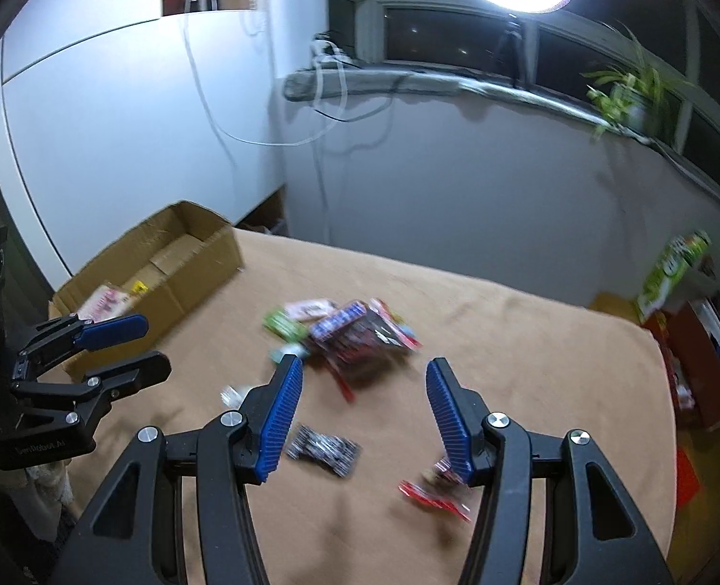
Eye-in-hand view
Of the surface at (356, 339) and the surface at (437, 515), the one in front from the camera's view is the surface at (437, 515).
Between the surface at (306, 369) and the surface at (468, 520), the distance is 185 mm.
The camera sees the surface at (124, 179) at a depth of 345 mm.
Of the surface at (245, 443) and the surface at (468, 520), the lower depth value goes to the surface at (245, 443).
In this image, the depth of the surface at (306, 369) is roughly 250 mm.
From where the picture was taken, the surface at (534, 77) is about 839 mm away.
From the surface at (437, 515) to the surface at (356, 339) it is 153 mm.
